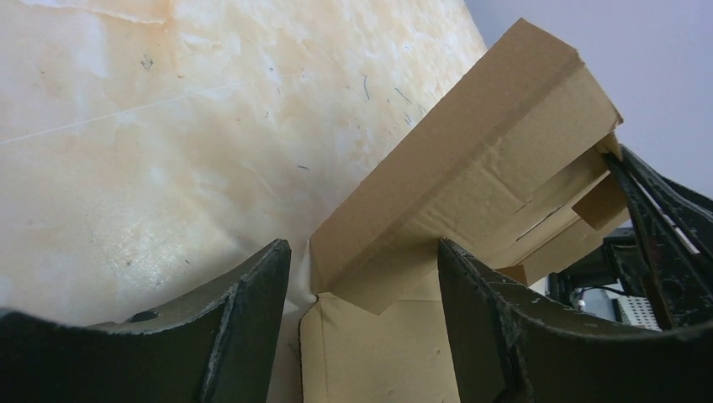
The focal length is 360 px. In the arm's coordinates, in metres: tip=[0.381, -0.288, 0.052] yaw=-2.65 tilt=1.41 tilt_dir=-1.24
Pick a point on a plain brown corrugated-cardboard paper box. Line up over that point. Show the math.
Plain brown corrugated-cardboard paper box: at (491, 180)
Where the gripper would land: (361, 248)
Error right in the image ≈ 0.018 m
Error up in the image ≈ 0.019 m
Image right, in the arm's axes = (cos(yaw), sin(yaw)) = (cos(-2.65), sin(-2.65)) = (-0.882, -0.472)
Image up, in the arm's axes = (-sin(yaw), cos(yaw)) = (0.472, -0.882)
Move = error right * image right + error up * image up = 0.018 * (-0.882, -0.472) + 0.019 * (0.472, -0.882) = (-0.007, -0.025) m
Goal = tip + move = (0.381, -0.288) + (-0.007, -0.025) = (0.374, -0.313) m
Distance to move = sqrt((-0.007)^2 + (-0.025)^2) = 0.026 m
Lined up before the move (within 0.02 m)? 0.026 >= 0.02, so no
